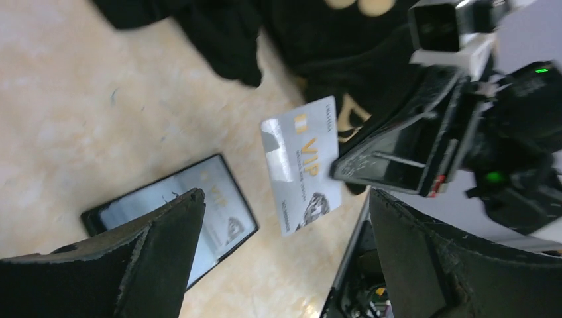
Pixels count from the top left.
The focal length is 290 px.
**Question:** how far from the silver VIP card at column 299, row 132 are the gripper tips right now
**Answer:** 5 cm

